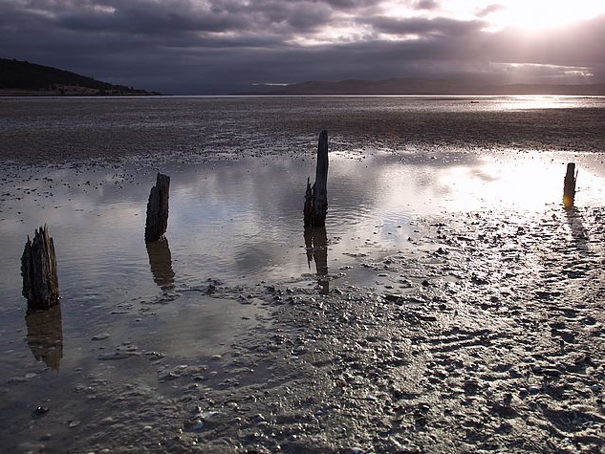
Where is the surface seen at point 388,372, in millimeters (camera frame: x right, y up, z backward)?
(1102, -1845, -6309)

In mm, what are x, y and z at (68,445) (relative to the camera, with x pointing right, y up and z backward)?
(-2342, -2199, -5283)

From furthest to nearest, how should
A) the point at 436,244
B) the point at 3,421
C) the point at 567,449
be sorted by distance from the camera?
the point at 436,244, the point at 3,421, the point at 567,449

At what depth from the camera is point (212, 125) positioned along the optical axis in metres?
49.3

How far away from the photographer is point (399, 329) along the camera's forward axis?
7.41 metres

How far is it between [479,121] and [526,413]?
5036 centimetres

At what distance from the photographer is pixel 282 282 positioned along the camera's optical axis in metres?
9.67

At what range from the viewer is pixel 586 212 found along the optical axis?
14166mm

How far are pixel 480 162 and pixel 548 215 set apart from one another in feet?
37.4

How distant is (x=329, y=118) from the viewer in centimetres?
5993

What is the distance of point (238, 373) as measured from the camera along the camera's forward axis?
21.3 feet

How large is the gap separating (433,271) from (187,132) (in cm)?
3543

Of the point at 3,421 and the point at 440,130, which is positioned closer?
the point at 3,421

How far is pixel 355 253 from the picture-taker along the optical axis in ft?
36.7

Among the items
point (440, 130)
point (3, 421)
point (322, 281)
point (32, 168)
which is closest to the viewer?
point (3, 421)

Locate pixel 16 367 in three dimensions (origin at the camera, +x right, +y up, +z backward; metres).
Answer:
(-3.73, -1.84, -6.91)

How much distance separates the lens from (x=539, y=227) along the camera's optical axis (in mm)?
12629

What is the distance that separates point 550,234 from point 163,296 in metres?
9.16

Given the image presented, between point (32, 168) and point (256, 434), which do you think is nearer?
point (256, 434)

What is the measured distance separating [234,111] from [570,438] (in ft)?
257

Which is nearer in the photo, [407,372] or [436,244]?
[407,372]

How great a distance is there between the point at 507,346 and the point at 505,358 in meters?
0.35

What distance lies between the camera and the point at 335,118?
58.2 m
